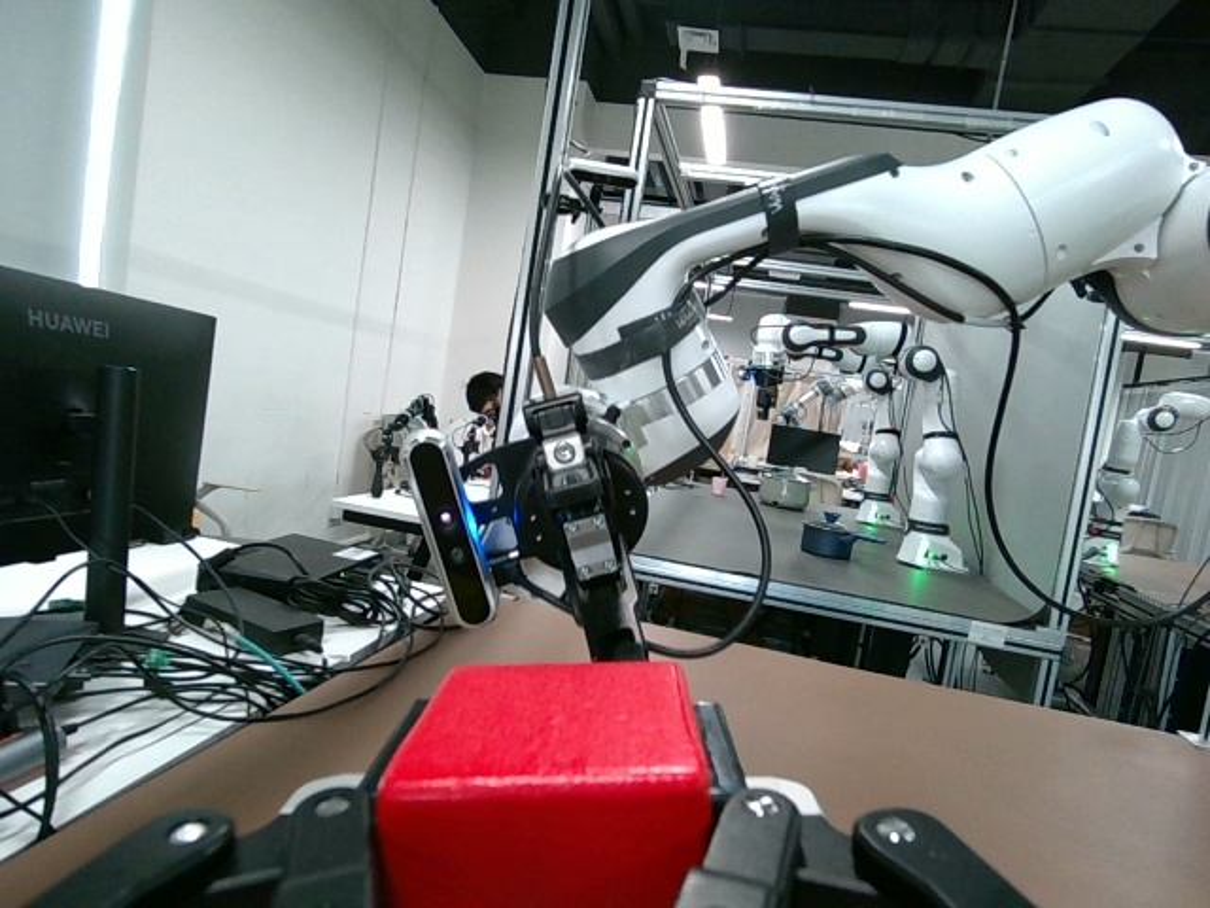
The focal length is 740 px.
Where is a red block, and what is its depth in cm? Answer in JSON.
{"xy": [543, 784], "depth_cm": 10.8}
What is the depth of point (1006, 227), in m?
0.46
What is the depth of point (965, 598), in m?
2.02
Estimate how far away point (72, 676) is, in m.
0.72
